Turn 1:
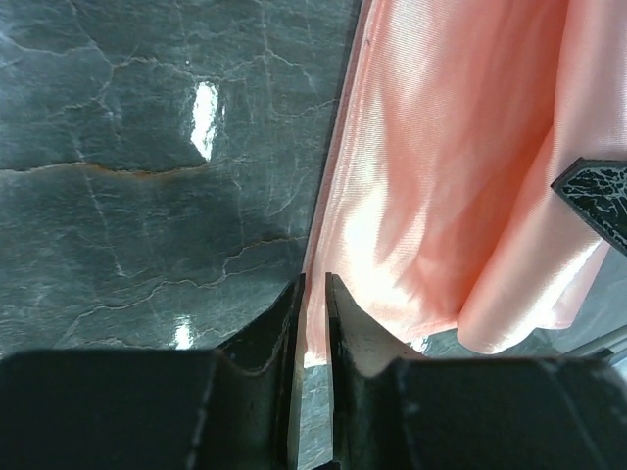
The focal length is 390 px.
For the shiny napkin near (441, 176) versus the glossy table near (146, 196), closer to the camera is the glossy table.
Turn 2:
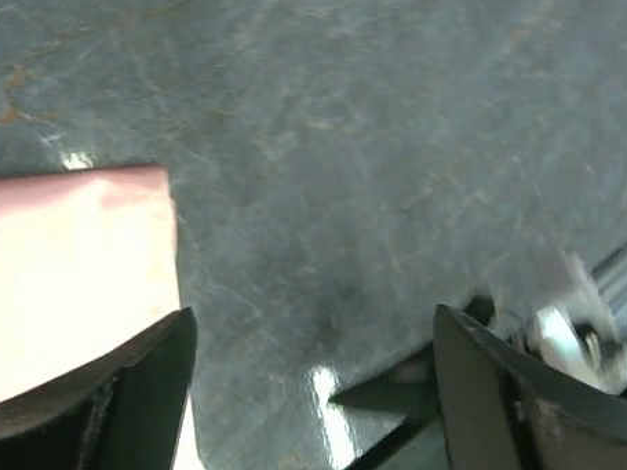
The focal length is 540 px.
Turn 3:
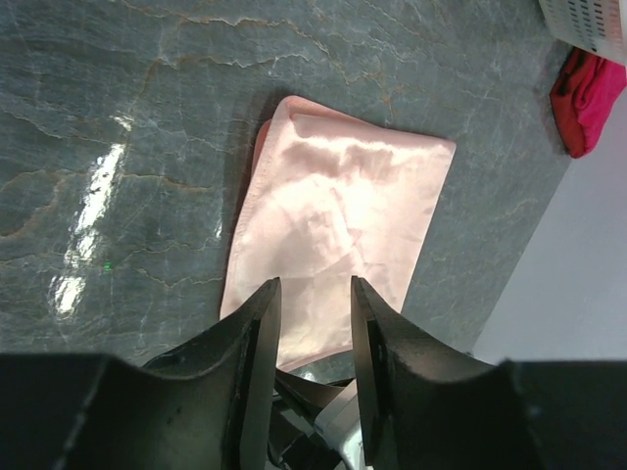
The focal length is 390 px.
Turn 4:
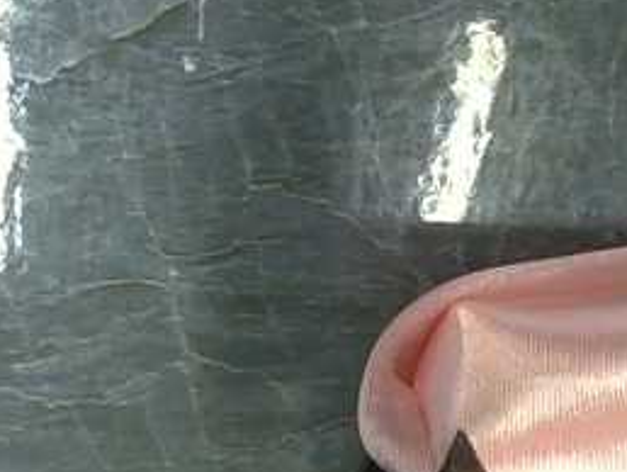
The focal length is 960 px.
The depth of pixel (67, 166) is 140 mm.
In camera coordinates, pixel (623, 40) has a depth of 140 mm.
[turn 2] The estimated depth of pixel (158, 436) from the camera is 117 mm.
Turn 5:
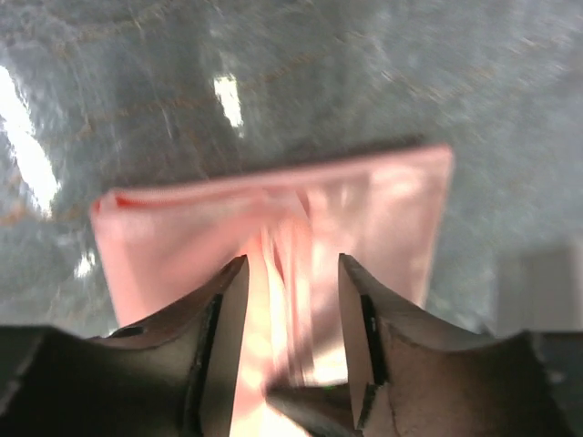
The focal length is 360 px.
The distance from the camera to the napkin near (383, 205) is 188 mm.
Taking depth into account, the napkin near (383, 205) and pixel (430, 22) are 86 mm apart.
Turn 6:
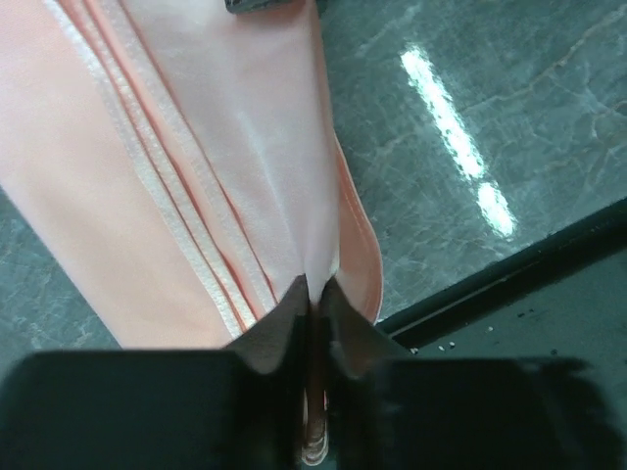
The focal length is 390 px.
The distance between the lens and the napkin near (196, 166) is 160 mm.
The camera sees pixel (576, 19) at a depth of 141 mm.
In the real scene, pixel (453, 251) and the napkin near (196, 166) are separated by 121 mm, point to point.
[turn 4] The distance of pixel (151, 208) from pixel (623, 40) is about 73 mm.
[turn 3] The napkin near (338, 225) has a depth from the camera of 332 mm.
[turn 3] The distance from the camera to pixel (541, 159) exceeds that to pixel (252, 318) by 536 mm.
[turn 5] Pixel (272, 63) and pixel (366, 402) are 117 mm apart.
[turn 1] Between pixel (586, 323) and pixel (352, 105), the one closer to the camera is pixel (352, 105).
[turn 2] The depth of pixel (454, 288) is 455 mm.
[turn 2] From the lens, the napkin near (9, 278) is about 243 mm away.
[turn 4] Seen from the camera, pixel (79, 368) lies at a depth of 151 mm.
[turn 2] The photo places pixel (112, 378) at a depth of 95 mm.
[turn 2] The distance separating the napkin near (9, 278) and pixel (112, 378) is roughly 180 mm.
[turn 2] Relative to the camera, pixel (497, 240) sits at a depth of 485 mm.
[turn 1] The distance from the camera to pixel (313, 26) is 114 mm.
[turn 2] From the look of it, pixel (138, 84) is 266 mm from the camera.
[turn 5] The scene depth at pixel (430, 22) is 152 mm.
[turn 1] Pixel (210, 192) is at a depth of 119 mm.
